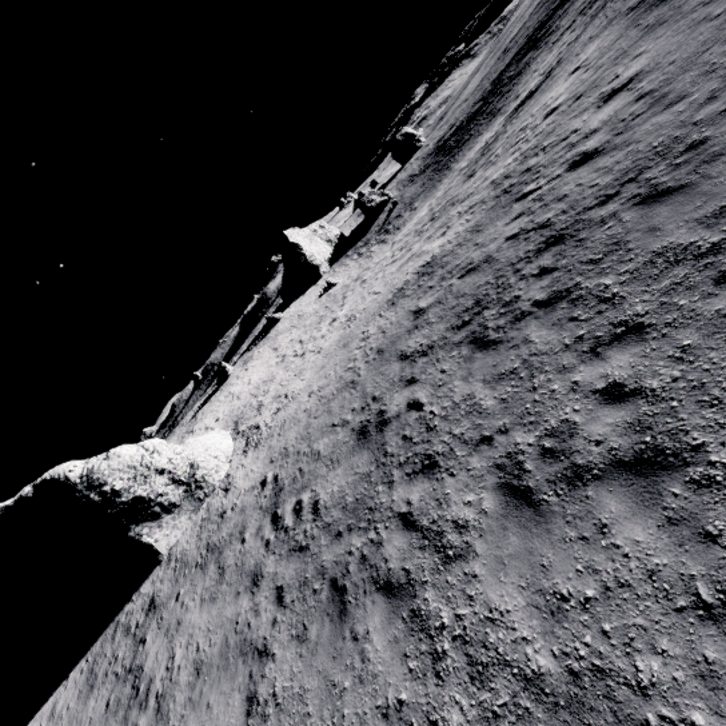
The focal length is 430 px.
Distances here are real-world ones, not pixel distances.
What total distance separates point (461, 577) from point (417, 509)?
178 centimetres

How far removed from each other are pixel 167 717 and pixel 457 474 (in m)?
9.18

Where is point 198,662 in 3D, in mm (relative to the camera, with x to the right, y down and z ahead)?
(-4018, 7274, 10857)

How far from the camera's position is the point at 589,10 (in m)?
24.7

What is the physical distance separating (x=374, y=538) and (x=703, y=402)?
5.82 m

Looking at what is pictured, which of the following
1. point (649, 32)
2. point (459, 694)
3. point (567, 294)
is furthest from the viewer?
point (649, 32)

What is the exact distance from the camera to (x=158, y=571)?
17447 millimetres

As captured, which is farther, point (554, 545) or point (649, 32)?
point (649, 32)

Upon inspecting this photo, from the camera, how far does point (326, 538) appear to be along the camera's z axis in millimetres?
9829

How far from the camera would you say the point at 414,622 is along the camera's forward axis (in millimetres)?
6321

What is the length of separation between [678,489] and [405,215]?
44601 mm

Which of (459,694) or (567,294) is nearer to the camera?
(459,694)

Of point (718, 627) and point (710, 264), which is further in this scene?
point (710, 264)

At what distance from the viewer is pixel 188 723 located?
31.2ft

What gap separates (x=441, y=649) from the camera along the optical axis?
5.70 meters

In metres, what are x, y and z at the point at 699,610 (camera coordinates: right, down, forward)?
(2.90, 2.11, 3.79)

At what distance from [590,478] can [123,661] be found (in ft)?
52.8

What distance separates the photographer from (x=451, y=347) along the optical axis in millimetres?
10539

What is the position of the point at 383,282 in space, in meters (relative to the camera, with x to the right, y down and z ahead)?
(1.18, -4.62, 23.89)

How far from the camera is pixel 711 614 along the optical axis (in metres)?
3.71

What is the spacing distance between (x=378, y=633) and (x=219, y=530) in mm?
10501

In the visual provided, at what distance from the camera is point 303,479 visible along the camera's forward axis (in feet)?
42.3

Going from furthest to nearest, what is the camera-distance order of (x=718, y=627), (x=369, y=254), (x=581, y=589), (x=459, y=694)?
(x=369, y=254) > (x=459, y=694) > (x=581, y=589) > (x=718, y=627)
